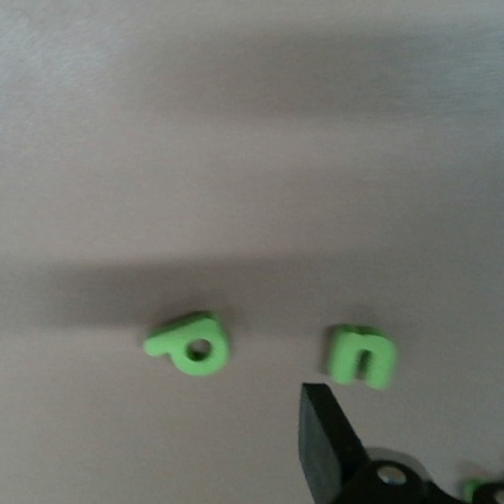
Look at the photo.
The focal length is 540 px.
Prompt: Lateral shift needed to align the end effector with the small green letter at pixel 193,340? (in centimetres) Tell me briefly.
Response: Maybe 1.8 cm right.

Prompt: Distance the end effector must still advance to draw level with the small green letter at pixel 193,340? (in centimetres) Tell me briefly.
Response: Approximately 6.9 cm.

